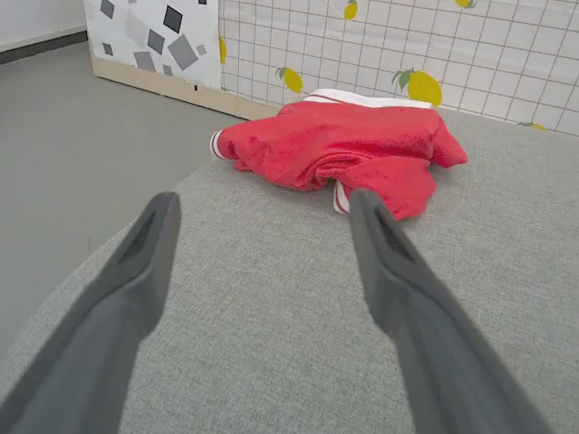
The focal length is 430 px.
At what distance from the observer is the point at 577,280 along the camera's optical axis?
28.8 cm

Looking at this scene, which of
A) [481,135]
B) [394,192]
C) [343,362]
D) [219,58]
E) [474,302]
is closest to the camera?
[343,362]

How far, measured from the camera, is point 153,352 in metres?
0.236

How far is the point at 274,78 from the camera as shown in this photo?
3.738 feet

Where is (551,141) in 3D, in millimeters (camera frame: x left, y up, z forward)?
(-270, 79, 459)

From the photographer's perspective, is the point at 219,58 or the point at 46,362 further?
the point at 219,58

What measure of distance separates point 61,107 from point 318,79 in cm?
82.7

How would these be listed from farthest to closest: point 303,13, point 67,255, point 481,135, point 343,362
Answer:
point 303,13 > point 67,255 > point 481,135 > point 343,362

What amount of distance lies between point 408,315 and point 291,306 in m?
0.192

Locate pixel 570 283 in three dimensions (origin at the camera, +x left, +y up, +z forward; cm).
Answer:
(-17.5, -4.1, 28.7)

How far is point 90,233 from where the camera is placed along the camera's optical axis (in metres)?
0.845

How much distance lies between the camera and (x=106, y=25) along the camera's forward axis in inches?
51.03

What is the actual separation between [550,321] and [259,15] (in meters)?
1.008

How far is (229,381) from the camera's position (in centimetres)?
22.7

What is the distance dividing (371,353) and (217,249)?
0.395 feet

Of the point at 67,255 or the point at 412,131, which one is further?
the point at 67,255

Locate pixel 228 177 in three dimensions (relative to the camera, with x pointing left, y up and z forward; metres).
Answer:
(0.054, 0.036, 0.377)

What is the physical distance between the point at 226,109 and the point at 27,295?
0.771 m

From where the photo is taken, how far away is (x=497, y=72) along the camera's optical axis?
911 mm

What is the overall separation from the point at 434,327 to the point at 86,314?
58mm

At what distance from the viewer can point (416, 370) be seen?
7.4 centimetres

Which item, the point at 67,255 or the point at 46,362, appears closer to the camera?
the point at 46,362

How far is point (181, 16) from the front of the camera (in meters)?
1.155
